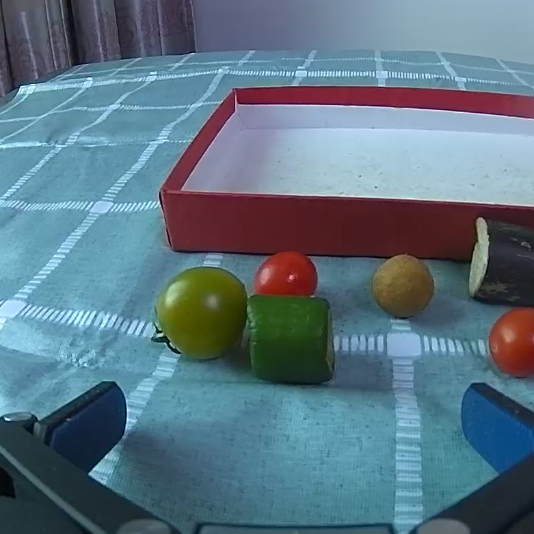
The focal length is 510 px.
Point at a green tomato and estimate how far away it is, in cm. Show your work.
Location: (204, 303)
Edges: (201, 267), (201, 359)
Apparent size = 359 − 267 = 92 px
Real size ≈ 3.5 cm
Distance = focal length × real size ÷ apparent size = 510 × 3.5 ÷ 92 = 19.4 cm
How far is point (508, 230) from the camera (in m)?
0.209
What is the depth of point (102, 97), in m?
0.524
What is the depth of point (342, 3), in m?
1.150
